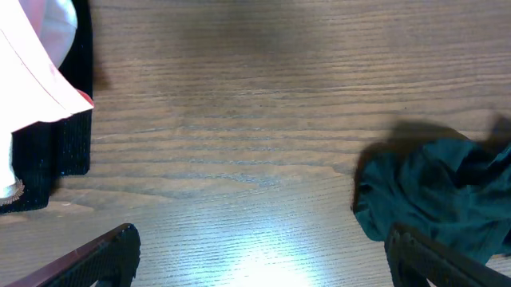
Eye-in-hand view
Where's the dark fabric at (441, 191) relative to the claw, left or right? Right
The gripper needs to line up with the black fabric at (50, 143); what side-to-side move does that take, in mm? Left 178mm
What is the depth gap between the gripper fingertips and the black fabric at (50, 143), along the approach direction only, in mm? Approximately 128mm
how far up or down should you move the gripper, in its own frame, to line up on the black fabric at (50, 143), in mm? Down 25mm
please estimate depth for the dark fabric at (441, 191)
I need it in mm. Approximately 261mm
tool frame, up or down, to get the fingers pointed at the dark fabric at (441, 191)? Down
